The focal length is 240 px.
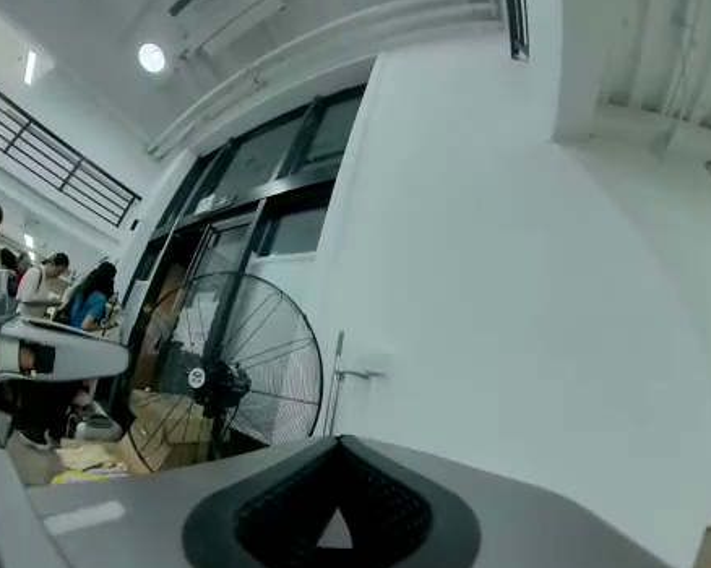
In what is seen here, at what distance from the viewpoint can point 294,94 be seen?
285.1cm

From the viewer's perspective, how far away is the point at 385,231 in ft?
3.56

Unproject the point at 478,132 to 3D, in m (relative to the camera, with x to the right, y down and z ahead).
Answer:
(0.654, -0.824, 1.173)

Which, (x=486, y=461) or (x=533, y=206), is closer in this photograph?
(x=486, y=461)

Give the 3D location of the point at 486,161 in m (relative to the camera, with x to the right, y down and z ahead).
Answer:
(0.620, -0.594, 1.068)

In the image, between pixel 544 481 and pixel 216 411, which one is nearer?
pixel 544 481

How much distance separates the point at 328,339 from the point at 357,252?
0.41m

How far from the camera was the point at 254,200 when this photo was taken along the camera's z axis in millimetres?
2082

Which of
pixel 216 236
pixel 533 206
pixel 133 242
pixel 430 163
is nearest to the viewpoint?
pixel 533 206

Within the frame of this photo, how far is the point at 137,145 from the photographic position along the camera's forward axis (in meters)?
3.35

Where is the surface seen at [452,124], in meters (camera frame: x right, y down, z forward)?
(0.554, -0.926, 1.274)

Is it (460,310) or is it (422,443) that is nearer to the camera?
(422,443)

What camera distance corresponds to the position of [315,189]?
6.138 ft

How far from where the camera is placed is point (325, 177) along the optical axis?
1.81 meters

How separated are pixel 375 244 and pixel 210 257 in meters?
1.86

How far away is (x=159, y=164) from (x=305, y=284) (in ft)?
15.51

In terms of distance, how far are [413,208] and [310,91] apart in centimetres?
290.0

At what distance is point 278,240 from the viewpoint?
6.453 ft

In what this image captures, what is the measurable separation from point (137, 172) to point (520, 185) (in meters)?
5.49

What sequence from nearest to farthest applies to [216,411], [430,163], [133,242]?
[216,411]
[430,163]
[133,242]

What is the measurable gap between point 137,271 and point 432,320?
389.2 centimetres

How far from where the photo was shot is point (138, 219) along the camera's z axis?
2.95 meters

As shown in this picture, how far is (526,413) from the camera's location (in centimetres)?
59.4
